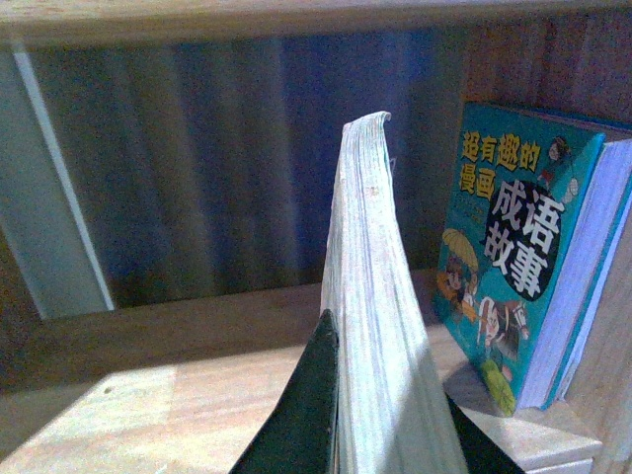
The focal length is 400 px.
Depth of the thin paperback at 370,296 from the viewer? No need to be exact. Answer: Approximately 3 inches.
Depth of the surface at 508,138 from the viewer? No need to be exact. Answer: Approximately 13 inches.
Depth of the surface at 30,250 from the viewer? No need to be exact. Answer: Approximately 22 inches.
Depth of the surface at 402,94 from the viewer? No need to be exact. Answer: Approximately 22 inches.
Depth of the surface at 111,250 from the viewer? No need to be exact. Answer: Approximately 23 inches.
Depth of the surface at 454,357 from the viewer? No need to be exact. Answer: Approximately 16 inches.
